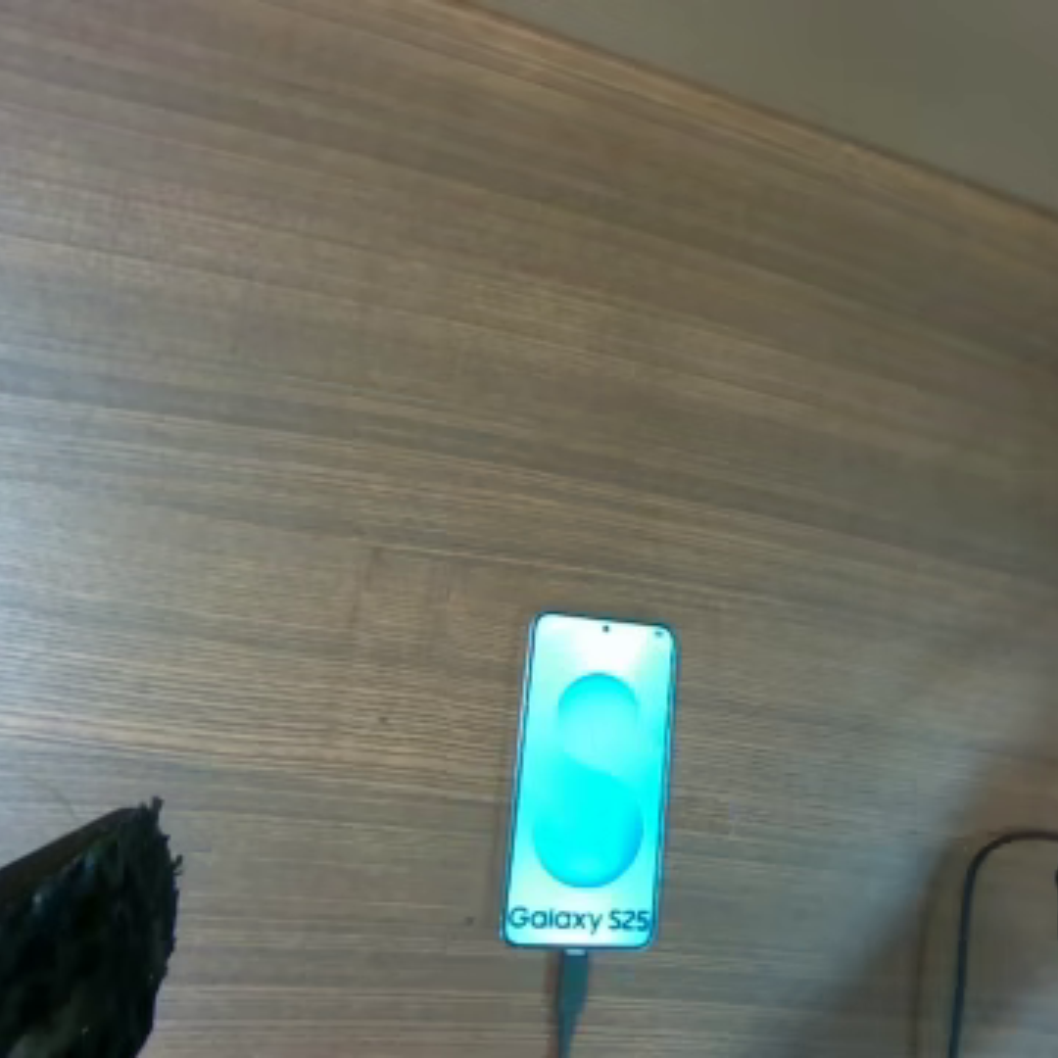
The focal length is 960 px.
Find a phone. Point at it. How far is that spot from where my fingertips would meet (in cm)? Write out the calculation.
Where the fingertips would meet: pixel (627, 867), depth ≈ 9.5 cm
Phone: pixel (598, 671), depth ≈ 44.0 cm
Ahead = object depth - fingertip depth = 44.0 - 9.5 = 34.5 cm
Right of the fingertips ≈ -1.7 cm
Down from the fingertips ≈ 3.1 cm
Total distance = √(ahead² + right² + down²) = √(34.5² + (-1.7)² + 3.1²) = 34.7 cm
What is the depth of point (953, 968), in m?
0.482
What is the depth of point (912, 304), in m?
0.547
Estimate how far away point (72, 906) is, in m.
0.079
